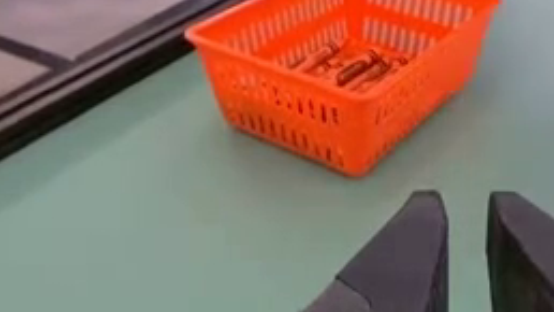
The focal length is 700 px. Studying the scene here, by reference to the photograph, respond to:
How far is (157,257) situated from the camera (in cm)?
31.7

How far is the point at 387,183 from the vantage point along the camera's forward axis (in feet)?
1.153

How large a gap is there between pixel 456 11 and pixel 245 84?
0.475 ft

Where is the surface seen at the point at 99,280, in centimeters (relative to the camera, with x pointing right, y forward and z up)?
(-7.1, 30.8, -5.1)

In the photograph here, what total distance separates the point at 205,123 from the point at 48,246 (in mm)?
112

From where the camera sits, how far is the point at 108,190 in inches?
14.14

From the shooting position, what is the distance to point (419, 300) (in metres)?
0.070

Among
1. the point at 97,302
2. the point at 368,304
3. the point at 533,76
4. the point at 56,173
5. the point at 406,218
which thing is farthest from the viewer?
the point at 533,76

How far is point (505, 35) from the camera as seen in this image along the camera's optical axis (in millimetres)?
481

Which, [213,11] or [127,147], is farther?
[213,11]

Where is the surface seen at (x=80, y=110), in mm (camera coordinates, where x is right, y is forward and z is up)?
(-108, 418, 27)

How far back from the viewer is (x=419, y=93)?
0.369m

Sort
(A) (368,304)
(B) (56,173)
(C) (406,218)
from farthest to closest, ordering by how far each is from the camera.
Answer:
1. (B) (56,173)
2. (C) (406,218)
3. (A) (368,304)

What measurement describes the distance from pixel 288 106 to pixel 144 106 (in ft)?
0.342

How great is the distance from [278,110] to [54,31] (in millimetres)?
1979

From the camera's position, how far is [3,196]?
1.175ft

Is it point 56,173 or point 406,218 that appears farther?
point 56,173

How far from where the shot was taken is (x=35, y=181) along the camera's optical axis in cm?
36.9

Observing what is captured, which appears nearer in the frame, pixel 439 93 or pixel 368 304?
pixel 368 304

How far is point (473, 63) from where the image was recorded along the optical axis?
16.33 inches

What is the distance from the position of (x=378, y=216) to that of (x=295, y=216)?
0.040m

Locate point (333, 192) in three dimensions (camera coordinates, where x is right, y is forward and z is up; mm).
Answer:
(29, 349, -18)

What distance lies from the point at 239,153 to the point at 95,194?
0.073 meters
